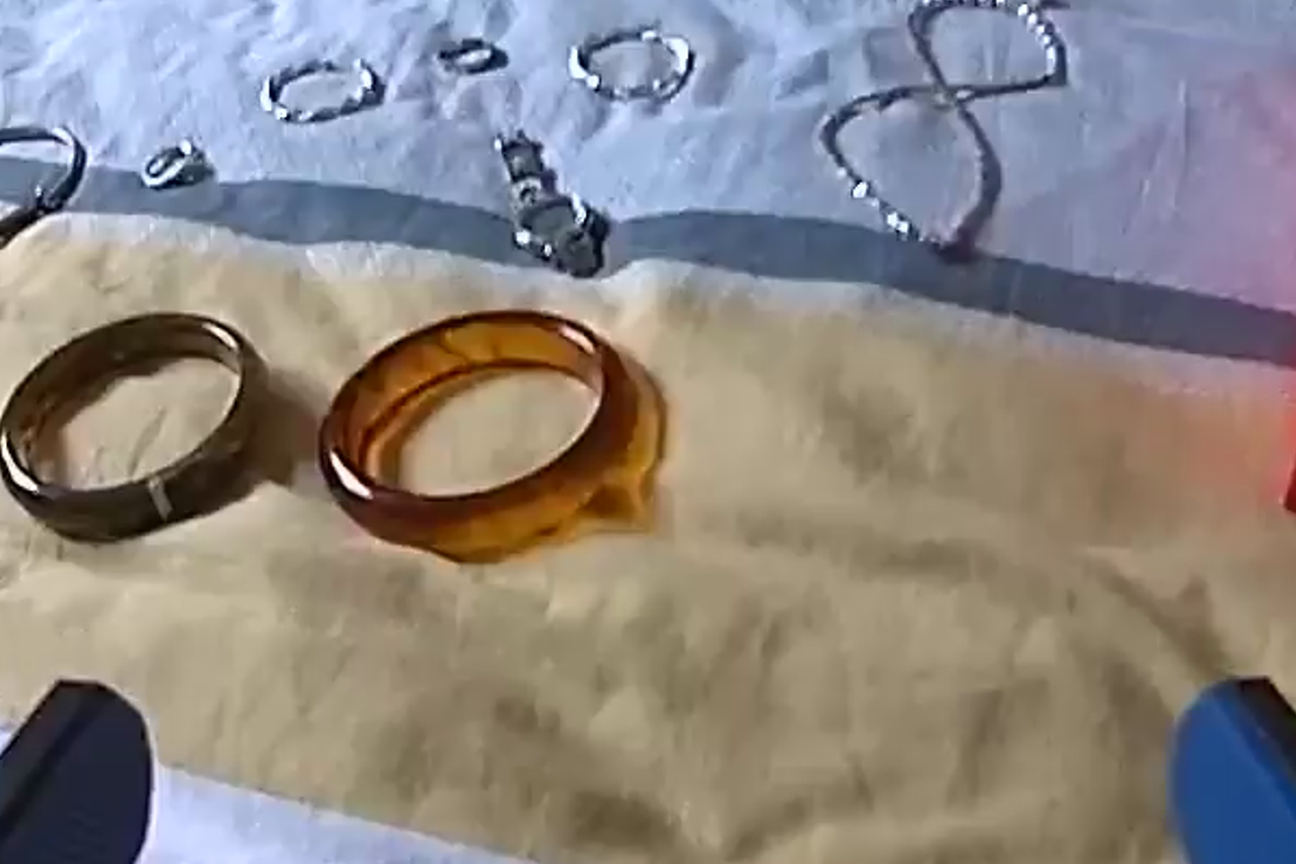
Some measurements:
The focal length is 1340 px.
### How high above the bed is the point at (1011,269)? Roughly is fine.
0 cm.

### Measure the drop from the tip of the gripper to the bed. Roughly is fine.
11 cm.

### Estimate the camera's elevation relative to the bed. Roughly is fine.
22 cm.

